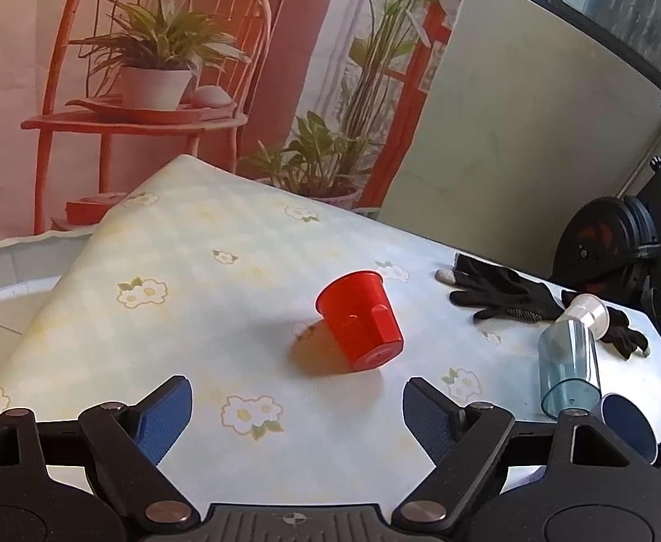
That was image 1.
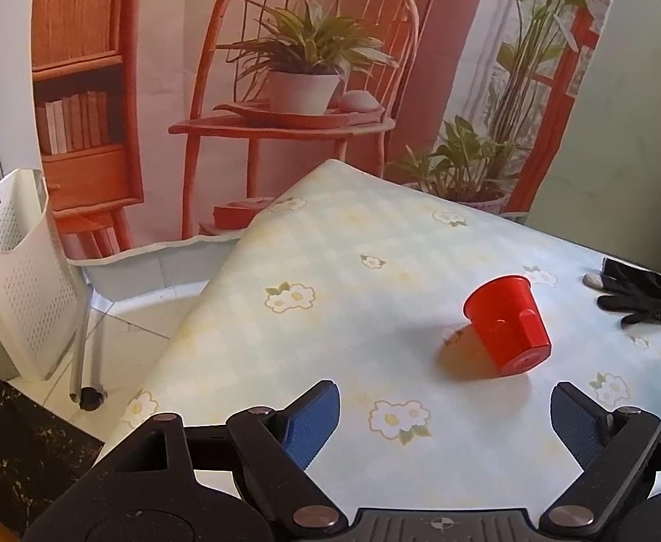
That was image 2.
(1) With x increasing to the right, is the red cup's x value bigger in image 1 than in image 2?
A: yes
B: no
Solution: B
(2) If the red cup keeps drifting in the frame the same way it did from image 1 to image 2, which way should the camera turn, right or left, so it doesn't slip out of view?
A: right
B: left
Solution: A
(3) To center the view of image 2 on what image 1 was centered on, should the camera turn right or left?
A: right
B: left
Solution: A
